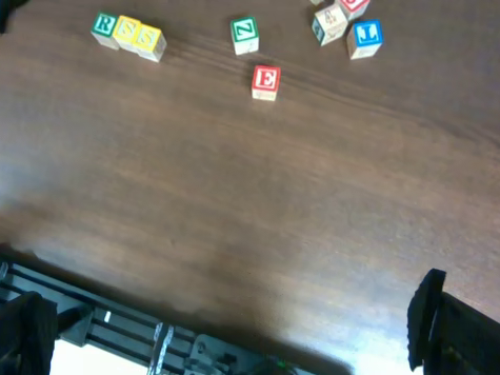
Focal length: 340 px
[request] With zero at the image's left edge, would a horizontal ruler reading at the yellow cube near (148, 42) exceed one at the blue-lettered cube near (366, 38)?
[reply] no
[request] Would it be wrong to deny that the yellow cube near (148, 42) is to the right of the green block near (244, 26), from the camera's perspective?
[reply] no
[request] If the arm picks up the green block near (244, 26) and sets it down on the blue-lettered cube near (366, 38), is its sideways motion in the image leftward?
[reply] no
